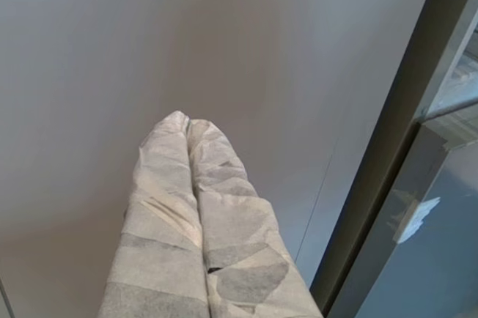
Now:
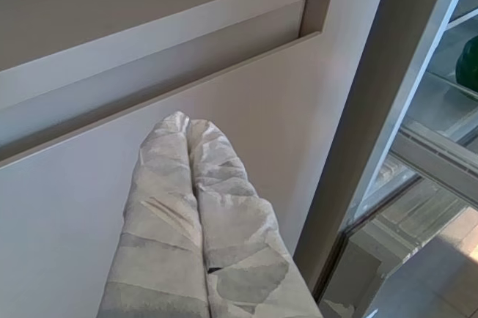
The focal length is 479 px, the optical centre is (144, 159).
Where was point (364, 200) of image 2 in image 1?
[439, 96]
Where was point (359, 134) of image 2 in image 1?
[441, 20]
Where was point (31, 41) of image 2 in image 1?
out of view
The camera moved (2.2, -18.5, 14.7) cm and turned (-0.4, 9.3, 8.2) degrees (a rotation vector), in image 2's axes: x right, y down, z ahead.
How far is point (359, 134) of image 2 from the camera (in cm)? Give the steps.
Same point in image 1: (441, 20)
Lens distortion: small
Corrected for the turn = (441, 20) rotated by (0.4, -9.3, -8.2) degrees = (323, -5)
Shift in y = -5 - 134 = -139 px
Pixels from centre = -5 - 159 = -164 px
Depth = (focal length × move down - pixels from centre × move ahead) / shift = (479 × (-18.5) - (-164) × 14.7) / (-139) = (-8861.5 - (-2410.8)) / (-139) = -6450.7 / (-139) = 46.4 cm
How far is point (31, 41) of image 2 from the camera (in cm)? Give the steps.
Same point in image 1: out of view, so can't triangulate
Estimated depth ≈ 21.0 cm
